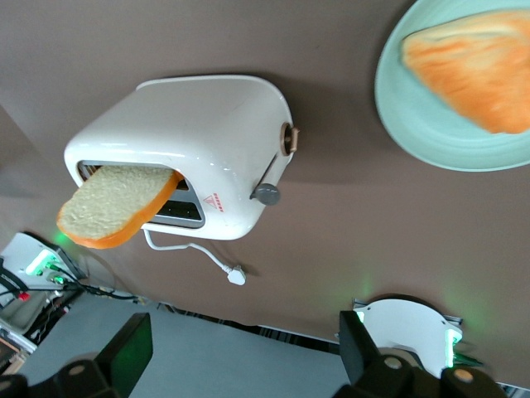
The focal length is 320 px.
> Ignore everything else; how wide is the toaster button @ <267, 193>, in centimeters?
I'd put it at 2.4 centimeters.
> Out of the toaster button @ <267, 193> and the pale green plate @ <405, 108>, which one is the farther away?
The pale green plate, it's more distant.
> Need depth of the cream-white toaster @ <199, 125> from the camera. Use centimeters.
About 29.6 centimeters.
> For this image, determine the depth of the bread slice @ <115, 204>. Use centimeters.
Its depth is about 30.0 centimeters.
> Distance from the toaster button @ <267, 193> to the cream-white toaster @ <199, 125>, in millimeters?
Around 90 millimeters, point to point.
